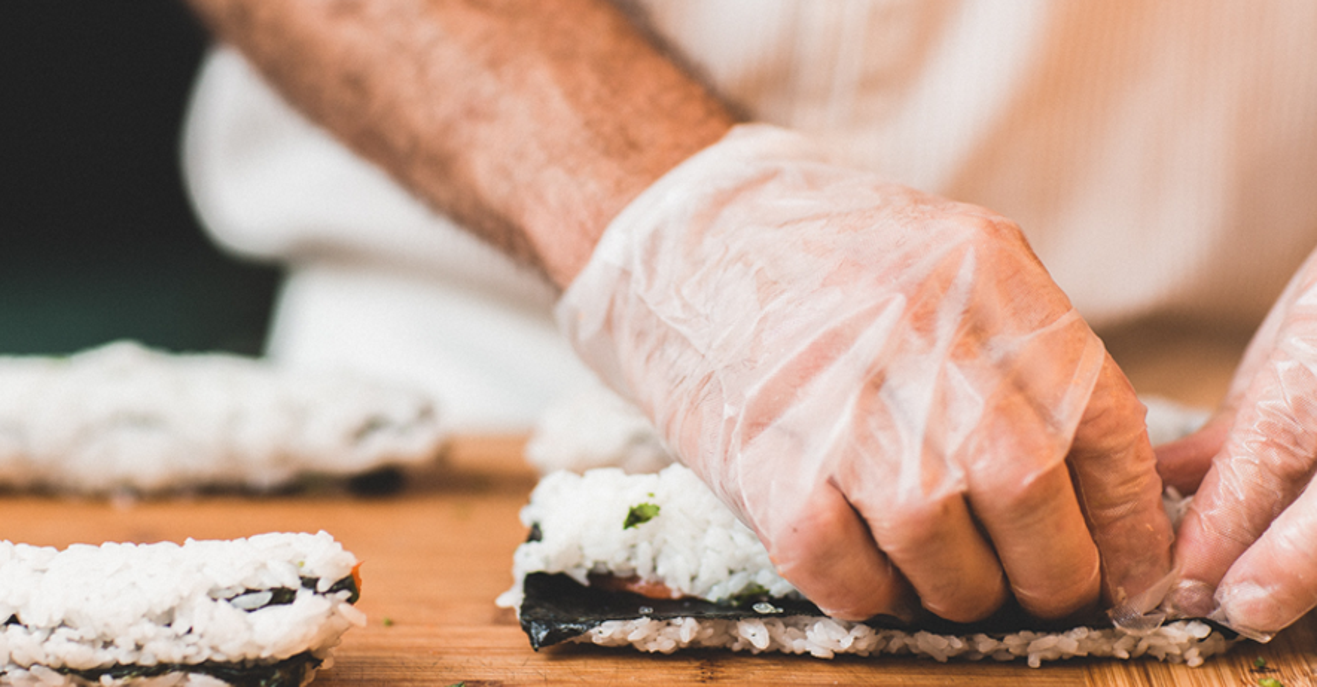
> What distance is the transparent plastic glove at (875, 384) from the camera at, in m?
Depth: 0.321 meters.
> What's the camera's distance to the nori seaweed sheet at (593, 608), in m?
Close to 0.360 meters.
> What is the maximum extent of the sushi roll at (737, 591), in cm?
18.2 centimeters end to end.
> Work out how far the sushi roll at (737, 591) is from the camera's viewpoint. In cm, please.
It's 36.1 centimeters away.
